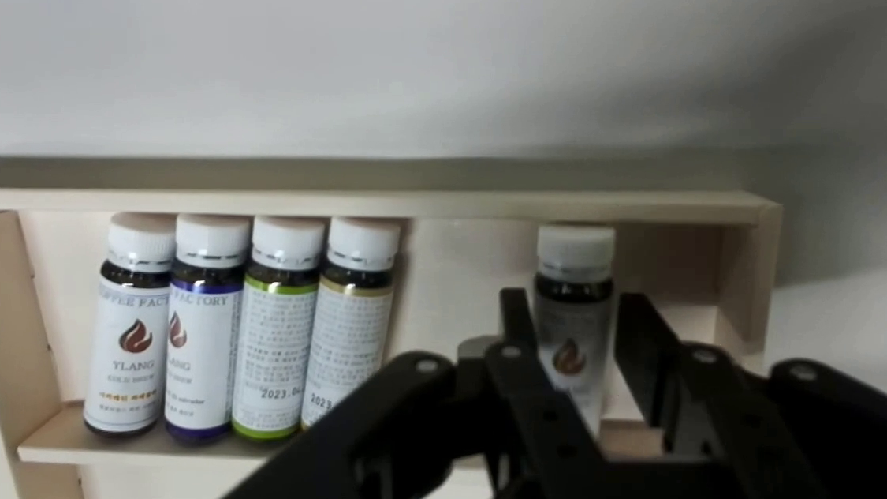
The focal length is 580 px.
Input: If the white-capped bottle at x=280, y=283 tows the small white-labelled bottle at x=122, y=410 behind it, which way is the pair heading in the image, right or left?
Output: right
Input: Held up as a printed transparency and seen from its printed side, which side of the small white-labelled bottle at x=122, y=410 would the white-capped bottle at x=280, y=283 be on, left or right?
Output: right
